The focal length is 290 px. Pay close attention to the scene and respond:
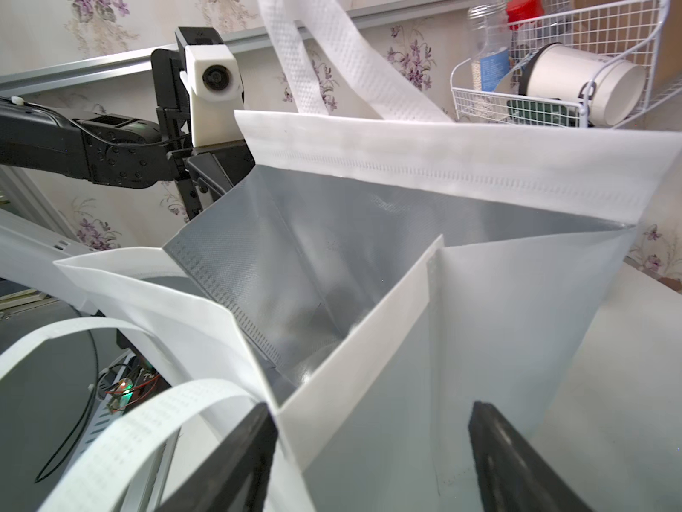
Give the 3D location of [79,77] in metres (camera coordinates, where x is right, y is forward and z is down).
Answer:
(-0.445, 0.537, -0.285)

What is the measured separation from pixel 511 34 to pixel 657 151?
511mm

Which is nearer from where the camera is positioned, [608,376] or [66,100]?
[608,376]

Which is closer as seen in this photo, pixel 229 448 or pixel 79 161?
pixel 229 448

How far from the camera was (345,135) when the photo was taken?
0.462ft

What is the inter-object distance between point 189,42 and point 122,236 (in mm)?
649

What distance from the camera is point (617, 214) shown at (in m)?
0.089

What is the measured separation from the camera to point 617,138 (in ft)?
0.266

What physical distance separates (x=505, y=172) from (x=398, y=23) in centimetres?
64.8

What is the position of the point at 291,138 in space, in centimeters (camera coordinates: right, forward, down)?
(-2.6, 16.3, -6.1)

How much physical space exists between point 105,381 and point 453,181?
55.5 cm

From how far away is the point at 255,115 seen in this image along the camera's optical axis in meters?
0.171

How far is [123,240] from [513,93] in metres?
0.857

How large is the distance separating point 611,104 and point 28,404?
2.964ft

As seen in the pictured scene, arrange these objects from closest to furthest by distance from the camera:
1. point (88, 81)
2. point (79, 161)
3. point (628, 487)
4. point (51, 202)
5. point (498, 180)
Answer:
point (498, 180), point (628, 487), point (79, 161), point (88, 81), point (51, 202)

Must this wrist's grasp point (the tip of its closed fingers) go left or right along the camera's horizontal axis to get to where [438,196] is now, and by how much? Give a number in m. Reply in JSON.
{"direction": "right", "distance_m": 0.037}

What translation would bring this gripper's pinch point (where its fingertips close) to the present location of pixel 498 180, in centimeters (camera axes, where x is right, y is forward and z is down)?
(5.3, 1.4, -7.8)

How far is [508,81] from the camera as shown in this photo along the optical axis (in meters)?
0.422

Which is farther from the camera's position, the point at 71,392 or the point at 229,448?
the point at 71,392

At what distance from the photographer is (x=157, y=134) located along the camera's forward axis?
0.324m

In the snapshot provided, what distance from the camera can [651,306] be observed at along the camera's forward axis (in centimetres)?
35.9

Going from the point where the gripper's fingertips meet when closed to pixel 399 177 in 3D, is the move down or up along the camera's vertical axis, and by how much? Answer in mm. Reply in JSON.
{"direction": "up", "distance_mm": 86}

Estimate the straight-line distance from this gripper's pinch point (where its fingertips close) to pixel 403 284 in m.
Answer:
0.044

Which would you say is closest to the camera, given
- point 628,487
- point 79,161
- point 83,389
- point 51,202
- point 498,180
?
point 498,180

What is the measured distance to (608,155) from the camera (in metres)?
0.084

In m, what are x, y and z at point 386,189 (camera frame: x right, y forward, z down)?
(0.025, 0.152, -0.033)

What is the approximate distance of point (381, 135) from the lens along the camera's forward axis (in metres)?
0.130
